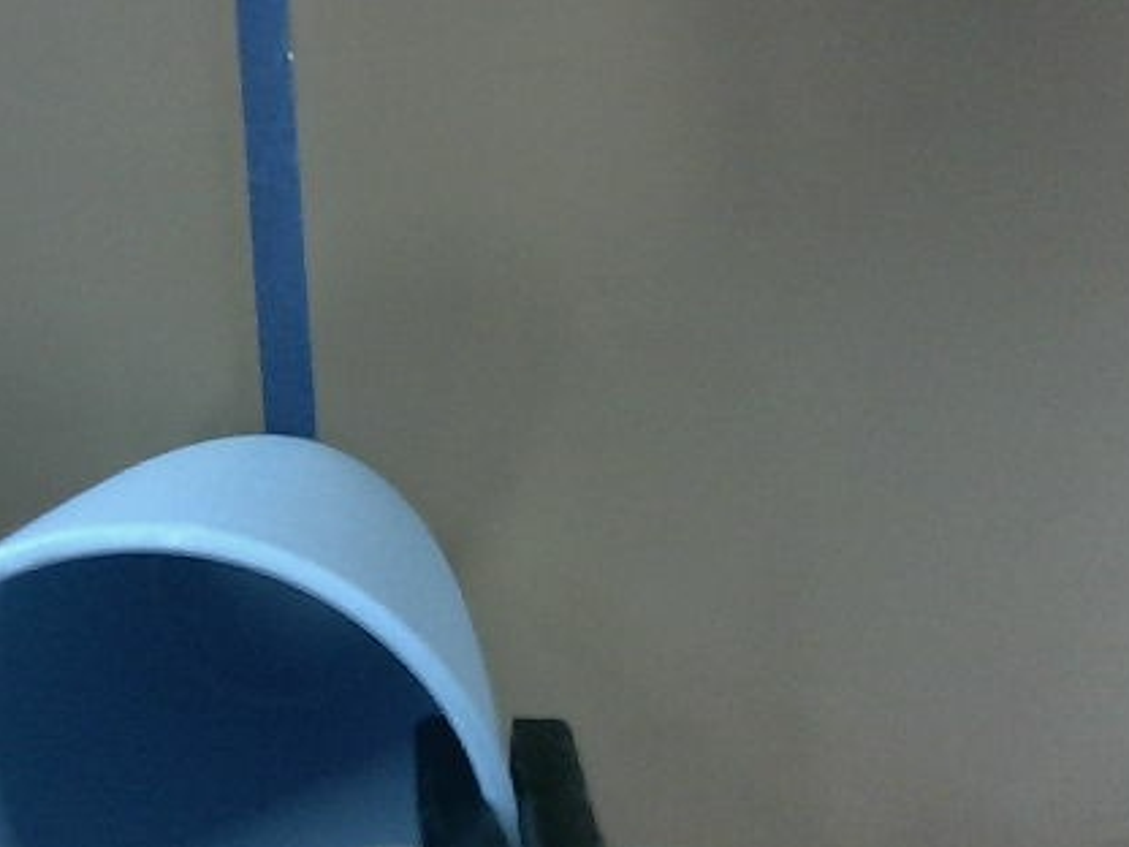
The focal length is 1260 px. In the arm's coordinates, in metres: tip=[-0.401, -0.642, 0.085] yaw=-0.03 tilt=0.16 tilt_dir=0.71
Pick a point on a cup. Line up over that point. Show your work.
Cup: pixel (153, 704)
Spot straight below the gripper: (414, 655)
Gap right in the picture ≈ -0.048 m
Gap up in the picture ≈ -0.005 m
Picture right, in the arm's axes = (cos(yaw), sin(yaw)) = (cos(-0.03), sin(-0.03)) = (1.000, -0.030)
Picture up, in the arm's axes = (-sin(yaw), cos(yaw)) = (0.030, 1.000)
Move = gap right · picture right + gap up · picture up = -0.048 · (1.000, -0.030) + (-0.005) · (0.030, 1.000) = (-0.048, -0.004) m
New position = tip + move = (-0.401, -0.642) + (-0.048, -0.004) = (-0.449, -0.646) m
Distance to move = √((-0.048)² + (-0.004)²) = 0.048 m
Lined up already (within 0.02 m)? 0.048 ≥ 0.02, so no
